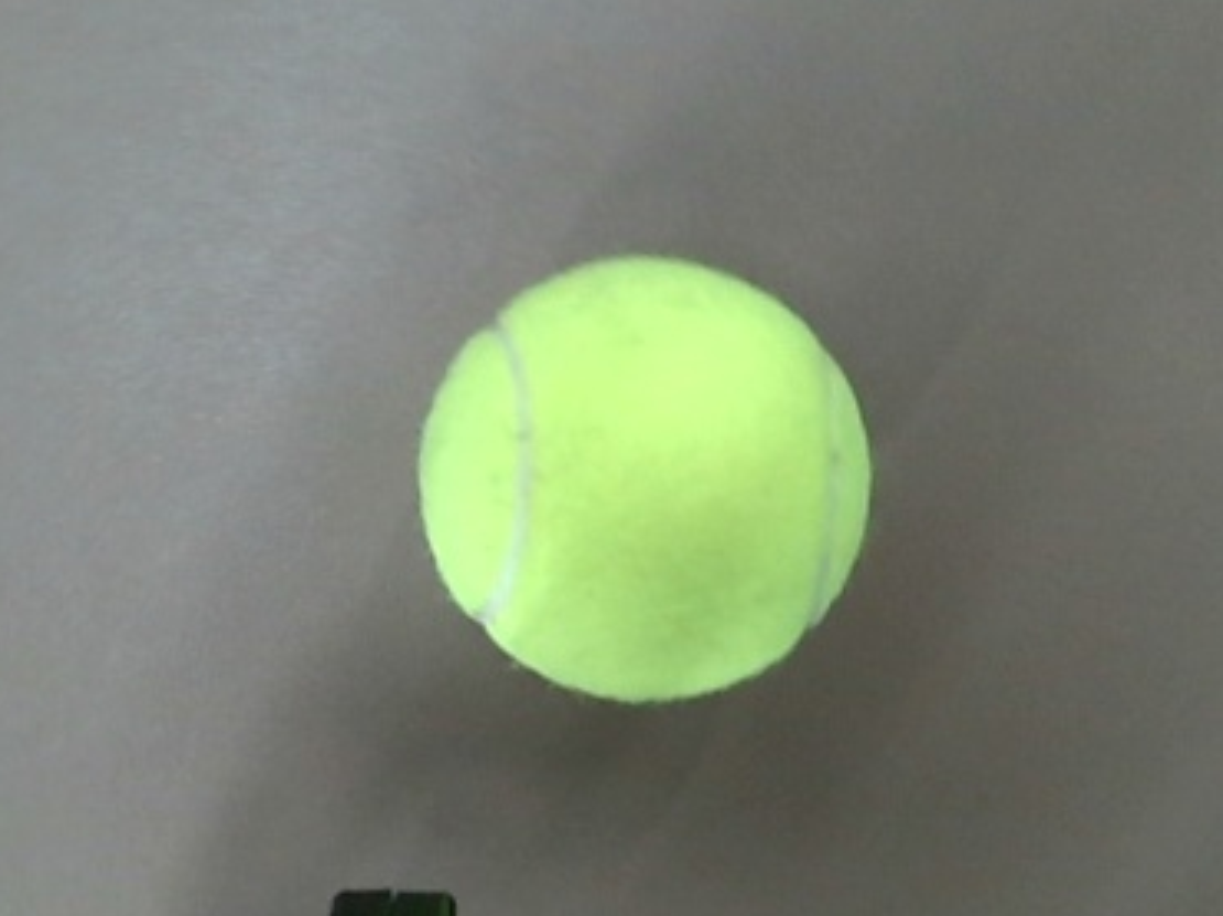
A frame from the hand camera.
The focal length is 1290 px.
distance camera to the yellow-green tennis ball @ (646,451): 15.5 cm
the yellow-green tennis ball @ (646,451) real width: 5.7 cm
